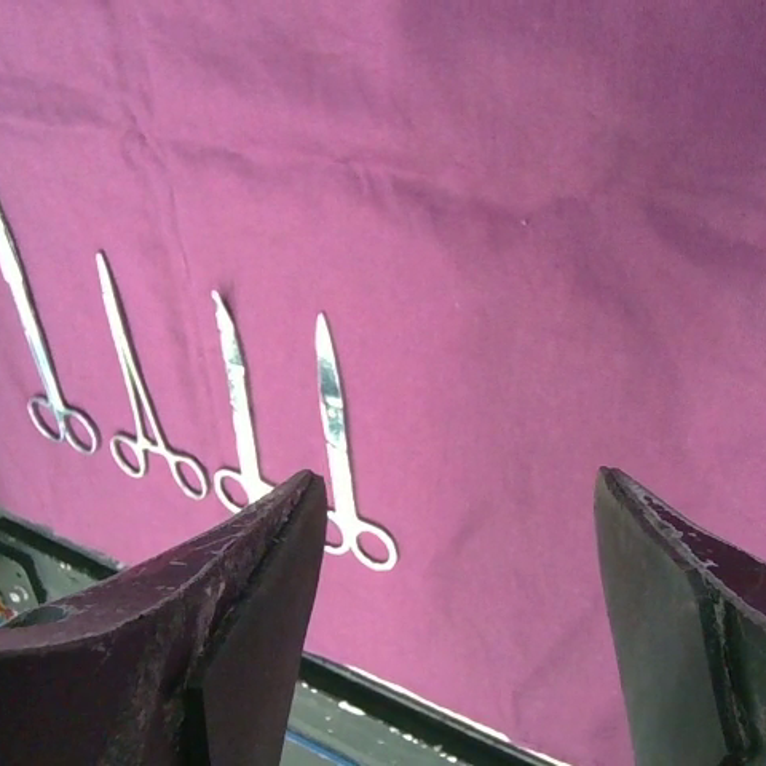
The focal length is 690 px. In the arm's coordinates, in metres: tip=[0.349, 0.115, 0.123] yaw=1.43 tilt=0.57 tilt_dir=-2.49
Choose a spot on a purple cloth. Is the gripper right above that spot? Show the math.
Purple cloth: at (718, 246)
Going straight down, the gripper lands at: (589, 321)
Offset right in the picture ≈ 0.037 m
Offset up in the picture ≈ 0.031 m
Picture right, in the arm's axes = (cos(yaw), sin(yaw)) = (cos(1.43), sin(1.43)) = (0.140, 0.990)
Picture up, in the arm's axes = (-sin(yaw), cos(yaw)) = (-0.990, 0.140)
Move = offset right * picture right + offset up * picture up = 0.037 * (0.140, 0.990) + 0.031 * (-0.990, 0.140) = (-0.026, 0.041) m
Target = tip + move = (0.349, 0.115) + (-0.026, 0.041) = (0.323, 0.156) m
Length of the move = sqrt((-0.026)^2 + 0.041^2) = 0.049 m
Lined up (within 0.02 m)? 0.049 >= 0.02, so no
